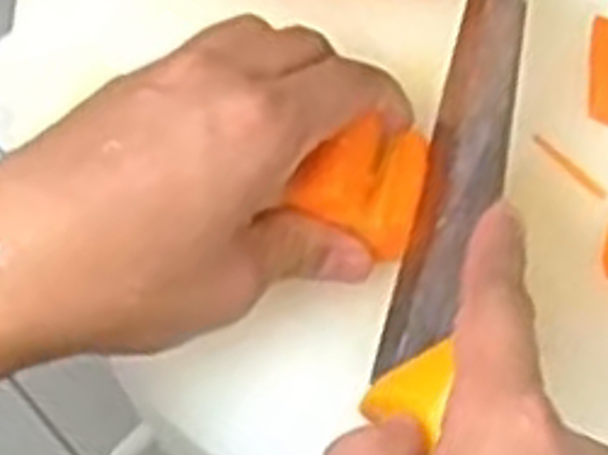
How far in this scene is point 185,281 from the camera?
1.315 ft

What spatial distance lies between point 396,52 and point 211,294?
0.405ft

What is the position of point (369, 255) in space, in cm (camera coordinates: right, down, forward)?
(2.0, 0.9, 45.2)

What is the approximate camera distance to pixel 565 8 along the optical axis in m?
0.489

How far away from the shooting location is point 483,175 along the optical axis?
42.1 centimetres

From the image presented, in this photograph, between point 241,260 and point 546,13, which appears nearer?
point 241,260

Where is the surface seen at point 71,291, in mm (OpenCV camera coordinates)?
(-58, 16, 381)

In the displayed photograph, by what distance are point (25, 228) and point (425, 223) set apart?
115 mm

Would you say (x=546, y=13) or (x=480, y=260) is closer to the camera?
(x=480, y=260)

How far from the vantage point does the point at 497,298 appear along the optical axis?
0.364 m

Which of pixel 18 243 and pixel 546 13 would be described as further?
pixel 546 13

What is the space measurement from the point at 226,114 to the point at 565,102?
0.137 metres

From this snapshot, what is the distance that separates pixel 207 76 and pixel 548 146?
0.427ft

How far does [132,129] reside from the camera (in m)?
0.396

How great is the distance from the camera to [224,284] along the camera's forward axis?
0.412 metres

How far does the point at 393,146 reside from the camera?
0.456 m

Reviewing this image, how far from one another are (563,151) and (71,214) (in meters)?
0.173

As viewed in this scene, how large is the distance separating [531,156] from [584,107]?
0.025m

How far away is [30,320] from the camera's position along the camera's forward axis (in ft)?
1.244

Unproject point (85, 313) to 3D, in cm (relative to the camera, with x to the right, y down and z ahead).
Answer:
(-5.5, 2.2, 38.4)

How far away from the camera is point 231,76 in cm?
40.9
